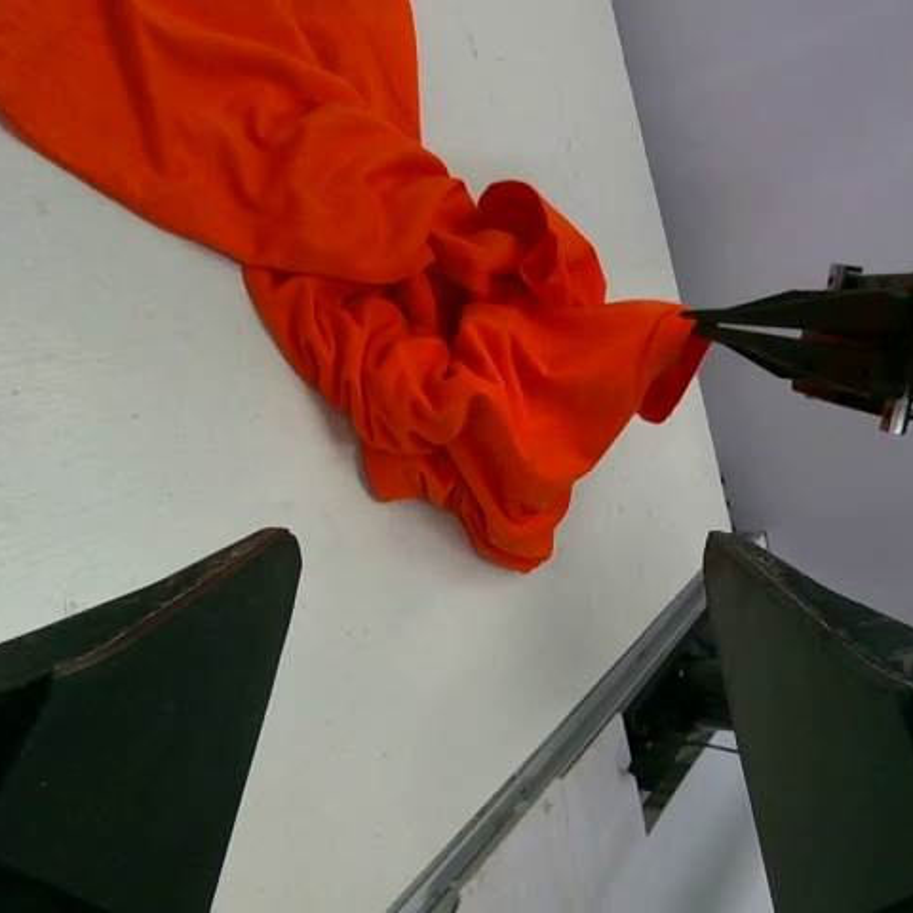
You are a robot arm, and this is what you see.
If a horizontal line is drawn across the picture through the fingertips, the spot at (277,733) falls below it.
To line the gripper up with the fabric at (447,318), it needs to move 0.039 m to the left.
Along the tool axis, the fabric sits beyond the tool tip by 0.248 m.
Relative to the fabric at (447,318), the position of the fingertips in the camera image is lower.
